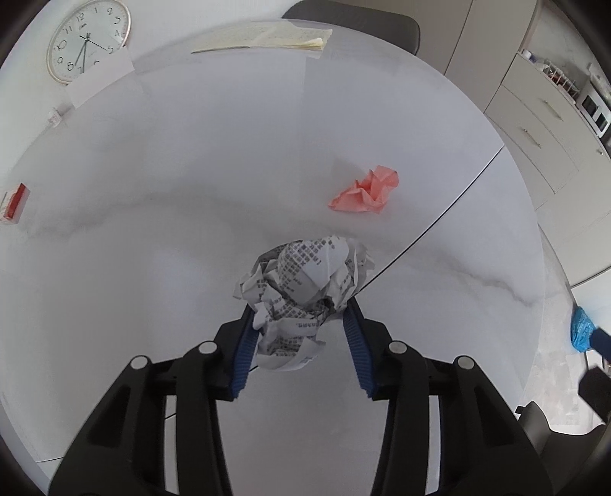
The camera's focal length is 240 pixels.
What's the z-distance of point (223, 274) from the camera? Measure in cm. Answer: Around 17.0cm.
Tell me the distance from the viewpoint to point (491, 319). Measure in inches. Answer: I'd estimate 6.3in.
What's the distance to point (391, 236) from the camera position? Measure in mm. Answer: The camera is 188mm from point (391, 236).
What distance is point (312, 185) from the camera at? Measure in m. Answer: About 0.205m from the camera.
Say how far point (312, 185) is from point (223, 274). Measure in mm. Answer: 109mm
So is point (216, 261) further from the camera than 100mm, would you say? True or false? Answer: true
